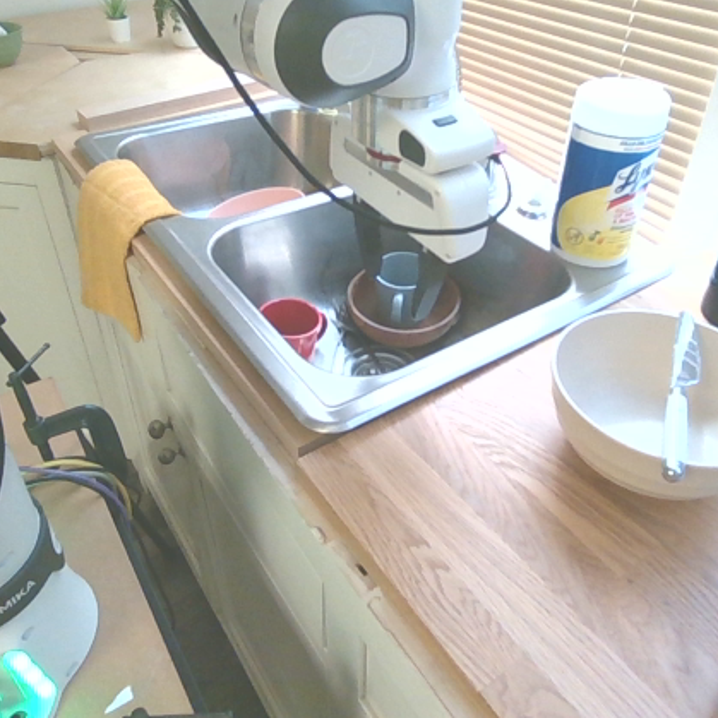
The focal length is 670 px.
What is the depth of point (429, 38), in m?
0.495
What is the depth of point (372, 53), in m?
0.456
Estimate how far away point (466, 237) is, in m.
0.545
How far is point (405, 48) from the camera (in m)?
0.470
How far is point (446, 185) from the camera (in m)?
0.519
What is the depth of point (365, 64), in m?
0.457
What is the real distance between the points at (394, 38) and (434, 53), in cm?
5.9
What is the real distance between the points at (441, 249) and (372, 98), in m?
0.134
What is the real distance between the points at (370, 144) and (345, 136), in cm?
8.9
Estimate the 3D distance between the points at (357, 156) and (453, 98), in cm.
12.0
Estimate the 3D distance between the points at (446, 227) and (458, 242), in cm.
1.7
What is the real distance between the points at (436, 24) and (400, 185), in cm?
13.8
